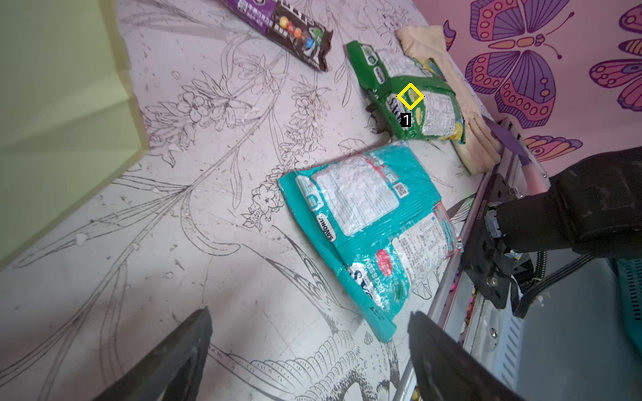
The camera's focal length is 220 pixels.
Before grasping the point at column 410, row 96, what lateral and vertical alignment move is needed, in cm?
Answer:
right by 11.1 centimetres, then up by 6.8 centimetres
